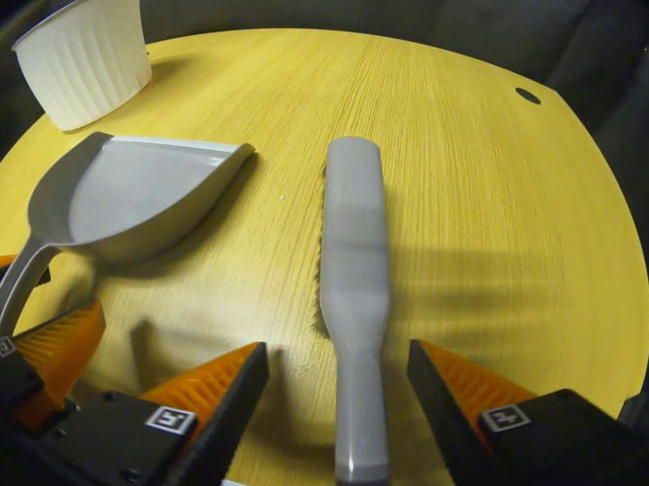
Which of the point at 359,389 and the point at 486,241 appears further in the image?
the point at 486,241

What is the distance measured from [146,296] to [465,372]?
196 millimetres

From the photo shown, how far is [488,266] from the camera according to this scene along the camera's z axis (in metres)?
0.188

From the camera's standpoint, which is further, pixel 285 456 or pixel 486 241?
pixel 486 241

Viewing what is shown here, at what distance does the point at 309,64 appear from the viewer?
1.051 ft

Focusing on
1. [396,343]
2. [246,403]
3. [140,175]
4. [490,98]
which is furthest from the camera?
[490,98]

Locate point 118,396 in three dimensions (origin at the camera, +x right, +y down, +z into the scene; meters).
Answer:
(-0.072, 0.059, 0.066)

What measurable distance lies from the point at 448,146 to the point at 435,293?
0.548 feet

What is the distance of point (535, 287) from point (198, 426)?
23.7cm

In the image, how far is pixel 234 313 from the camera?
168mm

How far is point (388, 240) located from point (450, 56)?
0.458 m

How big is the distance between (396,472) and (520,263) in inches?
7.64

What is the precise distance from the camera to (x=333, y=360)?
0.156 metres

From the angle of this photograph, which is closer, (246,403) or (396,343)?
(246,403)

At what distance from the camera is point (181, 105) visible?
27.3 centimetres

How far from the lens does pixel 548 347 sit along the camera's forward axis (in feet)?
0.516

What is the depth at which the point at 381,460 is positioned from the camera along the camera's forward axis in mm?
81

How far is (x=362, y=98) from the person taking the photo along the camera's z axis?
278mm

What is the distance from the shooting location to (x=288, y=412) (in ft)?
0.456

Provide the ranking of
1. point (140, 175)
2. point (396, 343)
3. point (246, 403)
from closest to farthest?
point (246, 403)
point (396, 343)
point (140, 175)

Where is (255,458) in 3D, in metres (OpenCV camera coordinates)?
(-0.043, 0.144, 0.122)

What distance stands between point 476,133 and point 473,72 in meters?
0.223

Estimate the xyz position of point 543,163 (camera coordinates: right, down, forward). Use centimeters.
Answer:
(24.8, -10.8, 25.1)
